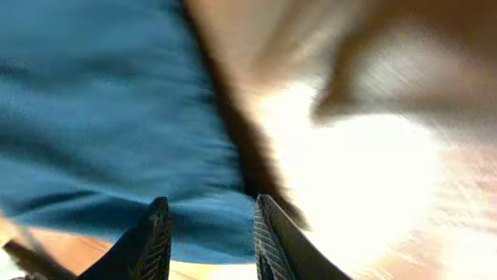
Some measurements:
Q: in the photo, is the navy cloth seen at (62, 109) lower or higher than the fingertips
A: higher
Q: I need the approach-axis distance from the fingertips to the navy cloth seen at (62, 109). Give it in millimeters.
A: 75 mm
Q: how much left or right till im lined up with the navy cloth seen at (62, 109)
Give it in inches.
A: left 3 in
